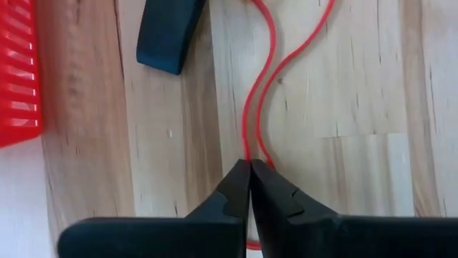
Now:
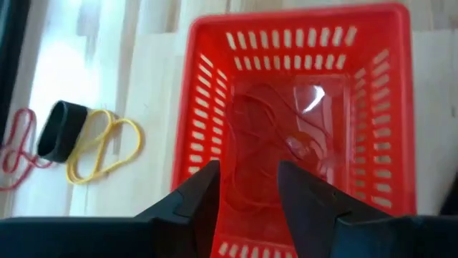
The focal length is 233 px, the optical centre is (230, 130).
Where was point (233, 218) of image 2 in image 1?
out of view
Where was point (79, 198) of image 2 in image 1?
out of view
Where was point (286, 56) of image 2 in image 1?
out of view
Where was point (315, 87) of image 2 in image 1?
out of view
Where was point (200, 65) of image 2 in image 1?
out of view
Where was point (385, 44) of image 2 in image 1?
out of view
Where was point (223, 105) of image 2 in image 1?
out of view
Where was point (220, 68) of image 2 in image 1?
out of view
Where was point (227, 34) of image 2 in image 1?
out of view
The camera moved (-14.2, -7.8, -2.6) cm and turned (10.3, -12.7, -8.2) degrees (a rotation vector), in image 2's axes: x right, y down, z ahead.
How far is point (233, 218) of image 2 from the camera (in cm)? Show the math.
Match in image 1: out of view, so can't triangulate
Depth ≈ 16.7 cm
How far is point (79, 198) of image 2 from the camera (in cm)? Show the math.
Match in image 1: out of view, so can't triangulate
Depth ≈ 20.4 cm
